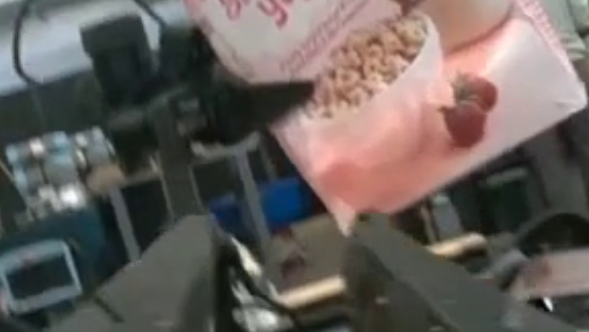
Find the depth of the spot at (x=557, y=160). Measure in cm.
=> about 294.4 cm
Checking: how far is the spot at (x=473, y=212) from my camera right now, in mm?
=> about 2936 mm
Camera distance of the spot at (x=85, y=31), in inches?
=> about 22.7 in
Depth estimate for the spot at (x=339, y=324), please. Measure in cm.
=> about 77.1 cm
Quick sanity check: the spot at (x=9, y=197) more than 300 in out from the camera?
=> no
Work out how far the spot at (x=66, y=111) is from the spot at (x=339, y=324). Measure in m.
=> about 4.050 m
